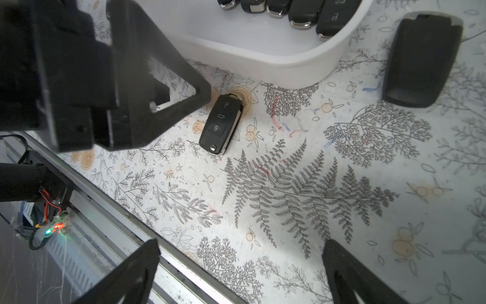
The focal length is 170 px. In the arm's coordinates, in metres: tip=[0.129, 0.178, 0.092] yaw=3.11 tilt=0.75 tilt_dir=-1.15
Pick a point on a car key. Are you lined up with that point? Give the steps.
Car key: at (225, 114)
Spot straight below the gripper: (272, 223)
Offset right in the picture ≈ -0.045 m
Offset up in the picture ≈ 0.107 m
Picture right, in the arm's axes = (cos(yaw), sin(yaw)) = (cos(3.11), sin(3.11)) = (-1.000, 0.032)
Picture up, in the arm's axes = (-sin(yaw), cos(yaw)) = (-0.032, -1.000)
Move = offset right × picture right + offset up × picture up = -0.045 × (-1.000, 0.032) + 0.107 × (-0.032, -1.000) = (0.042, -0.108) m
New position = tip + move = (0.129, 0.178) + (0.042, -0.108) = (0.171, 0.070) m
Distance to move = √(0.042² + (-0.108)²) = 0.116 m
Lined up (within 0.02 m)? 0.116 ≥ 0.02, so no
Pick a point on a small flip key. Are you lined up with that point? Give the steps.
Small flip key: at (301, 11)
Spot straight below the gripper: (272, 223)
Offset right in the picture ≈ 0.041 m
Offset up in the picture ≈ 0.194 m
Picture right, in the arm's axes = (cos(yaw), sin(yaw)) = (cos(3.11), sin(3.11)) = (-1.000, 0.032)
Picture up, in the arm's axes = (-sin(yaw), cos(yaw)) = (-0.032, -1.000)
Move = offset right × picture right + offset up × picture up = 0.041 × (-1.000, 0.032) + 0.194 × (-0.032, -1.000) = (-0.047, -0.193) m
New position = tip + move = (0.129, 0.178) + (-0.047, -0.193) = (0.082, -0.015) m
Distance to move = √((-0.047)² + (-0.193)²) = 0.199 m
Lined up (within 0.02 m)? 0.199 ≥ 0.02, so no
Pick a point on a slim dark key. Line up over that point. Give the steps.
Slim dark key: at (279, 11)
Spot straight below the gripper: (272, 223)
Offset right in the picture ≈ 0.018 m
Offset up in the picture ≈ 0.209 m
Picture right, in the arm's axes = (cos(yaw), sin(yaw)) = (cos(3.11), sin(3.11)) = (-1.000, 0.032)
Picture up, in the arm's axes = (-sin(yaw), cos(yaw)) = (-0.032, -1.000)
Move = offset right × picture right + offset up × picture up = 0.018 × (-1.000, 0.032) + 0.209 × (-0.032, -1.000) = (-0.025, -0.208) m
New position = tip + move = (0.129, 0.178) + (-0.025, -0.208) = (0.104, -0.030) m
Distance to move = √((-0.025)² + (-0.208)²) = 0.209 m
Lined up before the move (within 0.02 m)? 0.209 ≥ 0.02, so no
